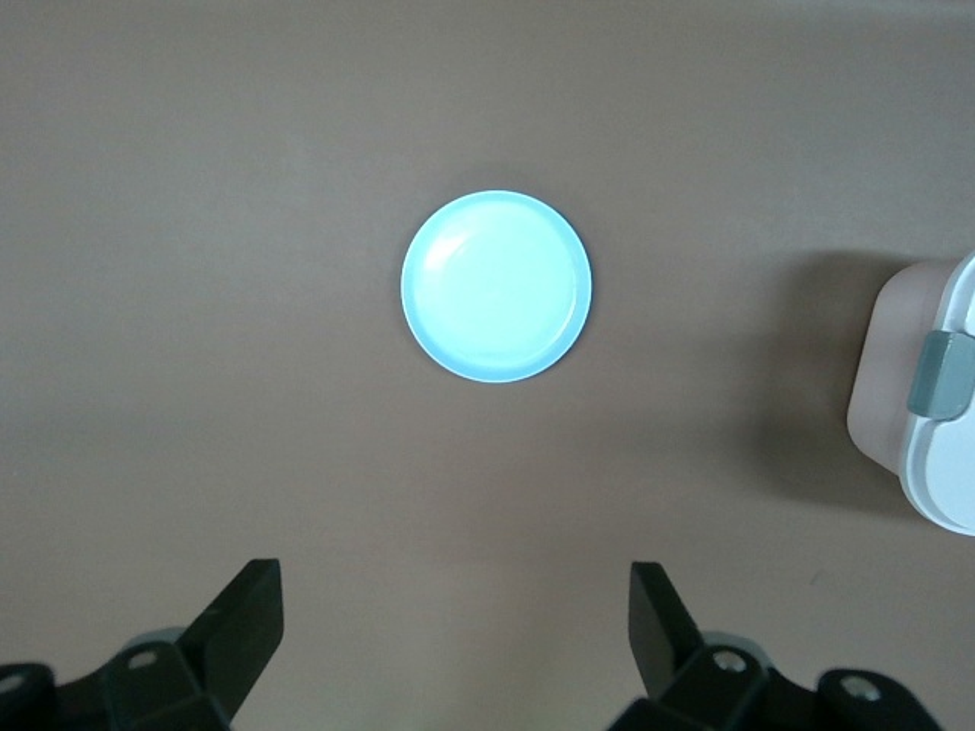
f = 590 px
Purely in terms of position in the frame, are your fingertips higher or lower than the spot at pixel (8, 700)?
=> Higher.
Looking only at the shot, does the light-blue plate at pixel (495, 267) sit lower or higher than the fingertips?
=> Higher.
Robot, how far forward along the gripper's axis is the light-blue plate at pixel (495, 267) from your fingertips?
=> 0.431m.
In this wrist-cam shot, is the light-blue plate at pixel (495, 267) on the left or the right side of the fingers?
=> right
